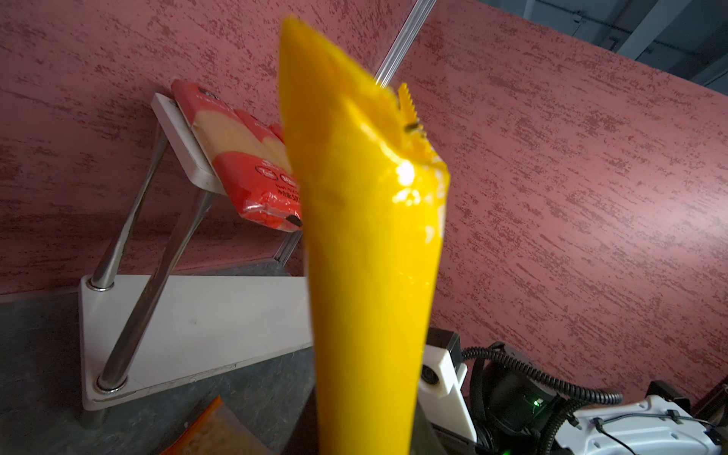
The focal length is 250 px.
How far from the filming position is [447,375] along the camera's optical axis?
205mm

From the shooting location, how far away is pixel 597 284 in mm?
597

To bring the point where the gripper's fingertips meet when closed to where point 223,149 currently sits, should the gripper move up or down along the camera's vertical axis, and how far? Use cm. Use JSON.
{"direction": "up", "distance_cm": 11.5}

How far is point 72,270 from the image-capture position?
1.421 ft

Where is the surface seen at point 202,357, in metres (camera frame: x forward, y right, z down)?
(0.390, -0.243, 0.188)

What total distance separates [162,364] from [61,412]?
0.103 metres

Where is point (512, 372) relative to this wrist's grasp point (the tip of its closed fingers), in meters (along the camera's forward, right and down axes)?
(0.166, 0.155, 0.088)

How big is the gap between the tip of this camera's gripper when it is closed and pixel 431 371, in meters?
0.139

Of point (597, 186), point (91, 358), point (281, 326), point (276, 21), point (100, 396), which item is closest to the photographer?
point (100, 396)

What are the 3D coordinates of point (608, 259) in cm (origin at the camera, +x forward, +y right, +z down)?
(59.0, 57.1, 7.3)

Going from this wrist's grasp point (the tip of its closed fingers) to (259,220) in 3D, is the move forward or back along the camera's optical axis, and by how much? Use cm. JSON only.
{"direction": "forward", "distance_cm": 11.4}

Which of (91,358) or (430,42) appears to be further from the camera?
(430,42)

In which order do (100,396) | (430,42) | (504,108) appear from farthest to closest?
(430,42)
(504,108)
(100,396)

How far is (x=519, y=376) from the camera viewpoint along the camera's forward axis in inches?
10.05

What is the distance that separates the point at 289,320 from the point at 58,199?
41.1 cm

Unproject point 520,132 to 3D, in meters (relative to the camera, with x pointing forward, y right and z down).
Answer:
(0.662, 0.410, -0.227)

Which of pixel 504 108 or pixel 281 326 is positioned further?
pixel 504 108

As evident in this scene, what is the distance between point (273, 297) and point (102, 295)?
0.955 ft

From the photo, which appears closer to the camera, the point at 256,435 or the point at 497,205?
the point at 256,435

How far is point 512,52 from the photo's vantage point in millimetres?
671

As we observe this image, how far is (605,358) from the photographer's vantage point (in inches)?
23.19

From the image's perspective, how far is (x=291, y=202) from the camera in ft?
0.728

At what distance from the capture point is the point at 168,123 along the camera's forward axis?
0.900ft

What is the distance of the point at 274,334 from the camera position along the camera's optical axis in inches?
20.18

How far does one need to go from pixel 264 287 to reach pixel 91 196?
33.5cm

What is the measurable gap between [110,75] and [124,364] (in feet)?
1.108

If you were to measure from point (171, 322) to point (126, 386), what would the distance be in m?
0.106
